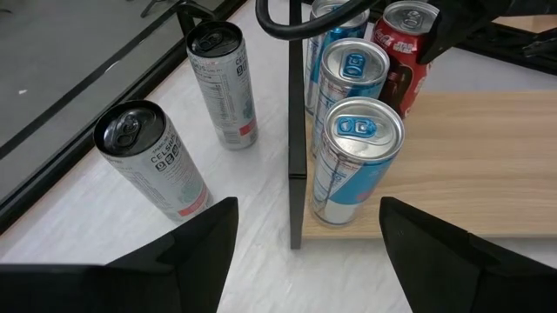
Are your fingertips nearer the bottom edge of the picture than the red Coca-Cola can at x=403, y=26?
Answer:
yes
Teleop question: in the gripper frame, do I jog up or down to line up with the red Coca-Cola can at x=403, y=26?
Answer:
up
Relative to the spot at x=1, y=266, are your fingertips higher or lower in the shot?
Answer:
higher
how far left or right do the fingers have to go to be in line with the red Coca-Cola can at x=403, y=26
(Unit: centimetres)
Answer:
right: 9.8
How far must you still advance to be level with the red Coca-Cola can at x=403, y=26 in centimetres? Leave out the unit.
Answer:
17.7
